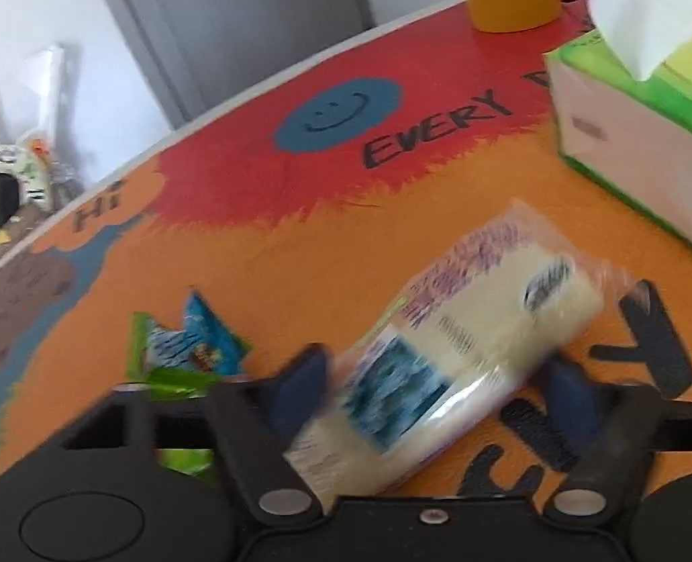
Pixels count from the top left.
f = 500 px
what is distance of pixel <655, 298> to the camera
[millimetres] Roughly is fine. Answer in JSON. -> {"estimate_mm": 156}
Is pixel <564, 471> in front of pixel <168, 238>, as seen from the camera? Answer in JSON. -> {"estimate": true}
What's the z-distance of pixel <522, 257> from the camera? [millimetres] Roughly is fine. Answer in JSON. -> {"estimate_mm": 131}
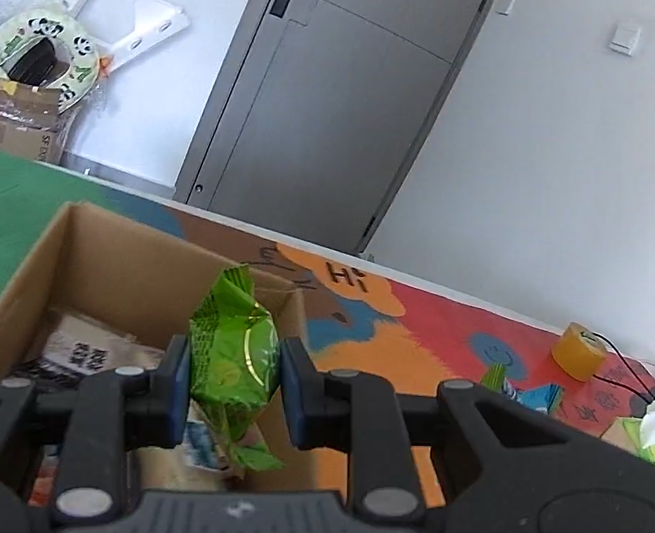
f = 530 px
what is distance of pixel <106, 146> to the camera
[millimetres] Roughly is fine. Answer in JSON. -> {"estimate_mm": 1820}
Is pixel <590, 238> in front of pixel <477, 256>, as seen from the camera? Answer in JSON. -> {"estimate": true}
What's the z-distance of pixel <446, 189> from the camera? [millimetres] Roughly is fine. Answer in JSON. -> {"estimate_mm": 1854}
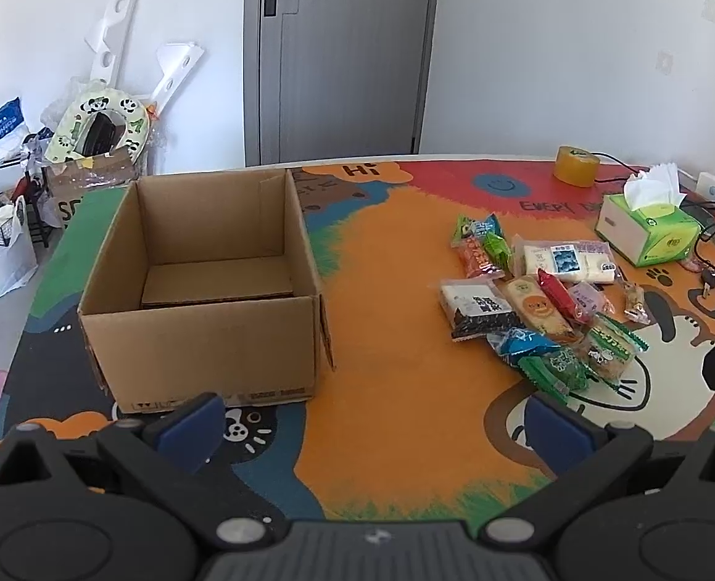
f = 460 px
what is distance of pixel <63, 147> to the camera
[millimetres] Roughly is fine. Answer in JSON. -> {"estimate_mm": 1404}
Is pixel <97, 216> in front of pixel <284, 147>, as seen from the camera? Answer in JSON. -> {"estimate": true}
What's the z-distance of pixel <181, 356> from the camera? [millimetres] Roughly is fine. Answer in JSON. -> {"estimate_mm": 270}
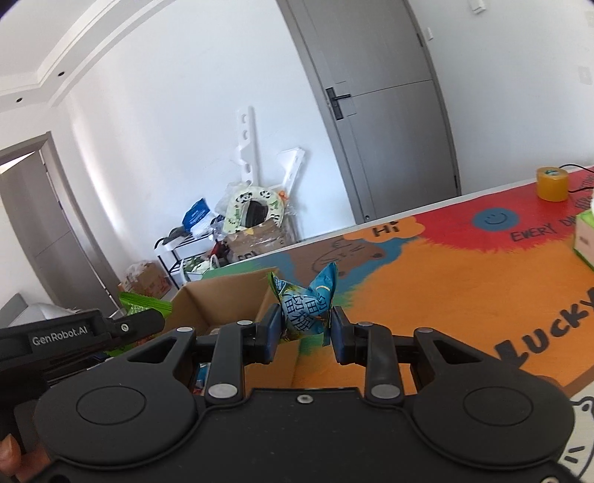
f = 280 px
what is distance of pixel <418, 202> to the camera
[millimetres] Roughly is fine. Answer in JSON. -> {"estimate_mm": 1922}
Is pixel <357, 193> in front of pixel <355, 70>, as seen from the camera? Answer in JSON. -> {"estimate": false}
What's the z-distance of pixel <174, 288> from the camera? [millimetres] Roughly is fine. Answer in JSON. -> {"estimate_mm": 2363}
